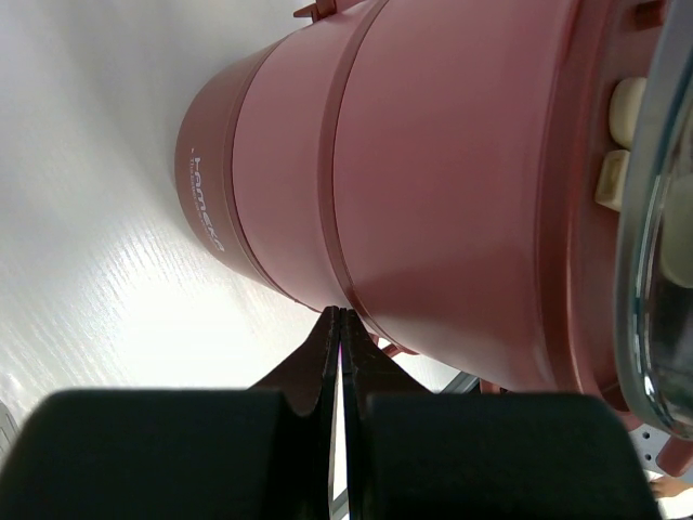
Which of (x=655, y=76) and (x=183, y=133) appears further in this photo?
(x=183, y=133)

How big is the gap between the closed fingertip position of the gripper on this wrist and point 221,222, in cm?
8.4

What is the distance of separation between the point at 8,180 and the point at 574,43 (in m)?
0.243

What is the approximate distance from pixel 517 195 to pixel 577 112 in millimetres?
16

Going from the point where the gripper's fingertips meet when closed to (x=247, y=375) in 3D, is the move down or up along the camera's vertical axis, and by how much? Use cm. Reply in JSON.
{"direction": "down", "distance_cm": 6.2}

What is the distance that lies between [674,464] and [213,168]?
21.0cm

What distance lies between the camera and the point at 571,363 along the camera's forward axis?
8.2 cm

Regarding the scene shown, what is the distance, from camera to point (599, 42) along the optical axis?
66 mm

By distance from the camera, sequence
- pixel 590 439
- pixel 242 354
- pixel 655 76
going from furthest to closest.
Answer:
pixel 242 354 > pixel 655 76 > pixel 590 439

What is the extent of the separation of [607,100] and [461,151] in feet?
0.086

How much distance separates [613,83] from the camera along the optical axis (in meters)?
0.068

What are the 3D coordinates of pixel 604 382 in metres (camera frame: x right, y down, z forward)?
(0.055, 0.025, 0.089)

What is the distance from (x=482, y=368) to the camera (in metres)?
0.108

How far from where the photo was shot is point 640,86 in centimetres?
6.6

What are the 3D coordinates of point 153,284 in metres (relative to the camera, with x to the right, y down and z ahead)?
(-0.118, 0.012, 0.254)

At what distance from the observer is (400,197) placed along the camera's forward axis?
100 millimetres

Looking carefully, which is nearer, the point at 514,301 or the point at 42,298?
the point at 514,301

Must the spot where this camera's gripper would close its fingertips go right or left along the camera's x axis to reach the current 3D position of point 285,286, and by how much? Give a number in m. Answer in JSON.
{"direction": "left", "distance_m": 0.025}

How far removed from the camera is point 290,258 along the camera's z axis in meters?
0.157

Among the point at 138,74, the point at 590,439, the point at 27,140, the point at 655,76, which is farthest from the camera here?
the point at 138,74

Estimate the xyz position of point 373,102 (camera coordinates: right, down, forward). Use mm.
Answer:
(6, -40, 105)

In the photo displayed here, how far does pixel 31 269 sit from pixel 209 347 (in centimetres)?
11.2

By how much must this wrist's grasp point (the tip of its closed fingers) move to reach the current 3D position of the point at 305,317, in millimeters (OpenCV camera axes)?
(-31, 23, 182)

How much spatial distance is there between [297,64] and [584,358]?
12.2 centimetres

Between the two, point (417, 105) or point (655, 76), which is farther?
point (417, 105)

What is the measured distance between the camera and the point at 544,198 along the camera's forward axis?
73mm

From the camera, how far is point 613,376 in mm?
90
